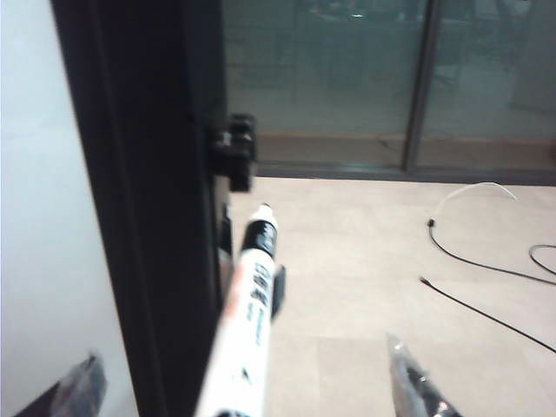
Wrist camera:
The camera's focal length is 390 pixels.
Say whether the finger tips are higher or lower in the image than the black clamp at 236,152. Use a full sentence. The finger tips are lower in the image.
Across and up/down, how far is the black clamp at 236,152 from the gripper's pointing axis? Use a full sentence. The gripper should go 0.4 cm to the left and 3.9 cm up.
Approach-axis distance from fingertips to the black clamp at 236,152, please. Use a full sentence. Measured along the approach axis, the fingertips are short of the black clamp at 236,152 by 3.6 cm.
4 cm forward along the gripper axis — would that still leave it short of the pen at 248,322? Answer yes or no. no
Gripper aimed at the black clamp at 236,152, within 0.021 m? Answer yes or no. no
